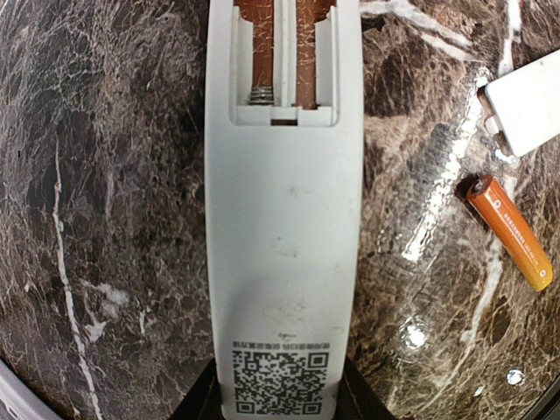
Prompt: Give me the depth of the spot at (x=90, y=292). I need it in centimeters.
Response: 11.2 centimeters

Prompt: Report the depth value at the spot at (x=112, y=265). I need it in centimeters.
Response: 10.6 centimeters

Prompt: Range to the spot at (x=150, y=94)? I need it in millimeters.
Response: 90 millimeters

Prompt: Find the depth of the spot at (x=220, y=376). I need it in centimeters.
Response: 7.4 centimeters

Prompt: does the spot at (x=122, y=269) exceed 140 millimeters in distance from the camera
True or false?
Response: false

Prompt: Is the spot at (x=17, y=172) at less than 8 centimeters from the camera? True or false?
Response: false

